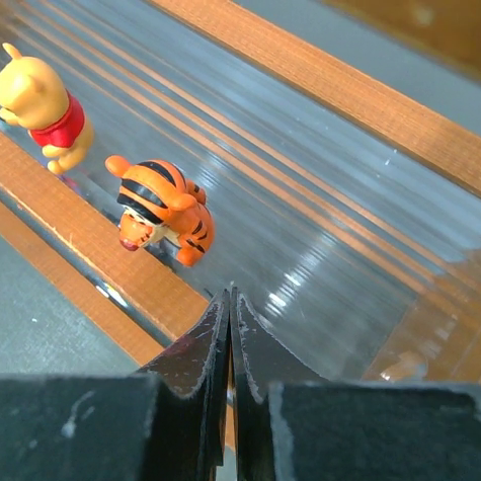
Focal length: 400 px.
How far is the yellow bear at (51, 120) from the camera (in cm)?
15.1
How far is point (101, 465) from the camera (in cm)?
2.9
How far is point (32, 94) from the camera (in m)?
0.144
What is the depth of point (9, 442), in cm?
3.0
